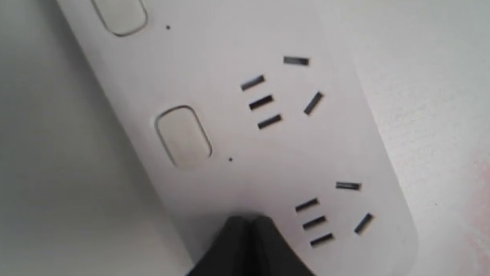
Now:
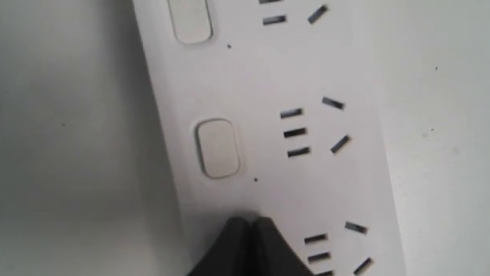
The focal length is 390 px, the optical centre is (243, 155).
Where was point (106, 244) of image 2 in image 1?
[37, 130]
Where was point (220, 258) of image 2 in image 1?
on the gripper
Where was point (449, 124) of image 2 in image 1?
out of view
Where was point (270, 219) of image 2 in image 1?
moved
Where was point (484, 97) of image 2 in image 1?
out of view
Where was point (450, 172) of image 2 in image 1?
out of view
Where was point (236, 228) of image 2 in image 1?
on the gripper
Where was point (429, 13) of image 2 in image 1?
out of view
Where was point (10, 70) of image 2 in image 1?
out of view
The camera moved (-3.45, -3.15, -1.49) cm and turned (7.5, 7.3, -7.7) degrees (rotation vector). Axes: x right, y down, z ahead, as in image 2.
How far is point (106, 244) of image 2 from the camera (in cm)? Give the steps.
Same point in image 1: (37, 130)
Lens distortion: small
Without the rotation = (37, 130) rotated by (-7.5, -7.3, 7.7) degrees = (-28, 148)
Disparity in x = -28 - 106 = -134 px
Pixels from centre = -28 - 243 = -271 px
Depth = (focal length × move right - pixels from centre × move ahead) / disparity = (390 × (-3.45) - (-271) × (-1.49)) / (-134) = (-1345.5 - 403.79) / (-134) = -1749.29 / (-134) = 13.1 cm
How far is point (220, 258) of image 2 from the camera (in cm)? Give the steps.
Same point in image 1: it moves with the camera, so can't triangulate
Estimated depth ≈ 9.0 cm
